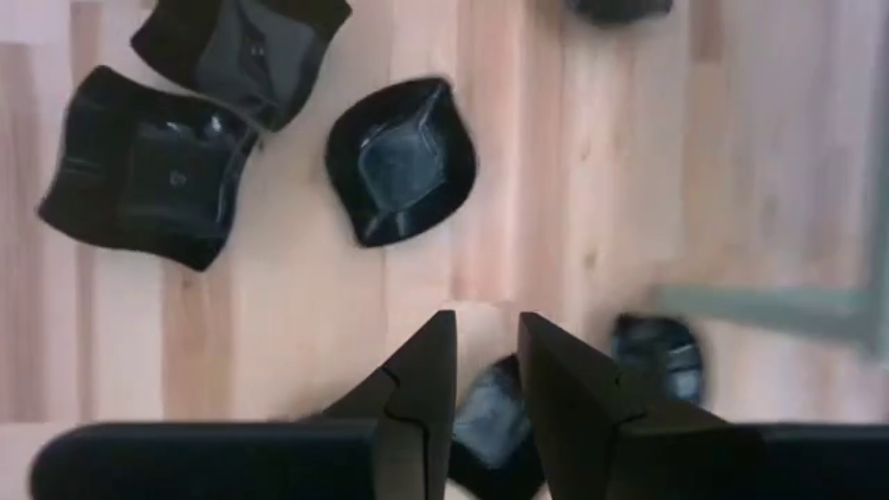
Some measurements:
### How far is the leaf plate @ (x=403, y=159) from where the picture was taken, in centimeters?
27.2 cm.

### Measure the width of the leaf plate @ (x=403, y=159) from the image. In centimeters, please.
8.7 cm.

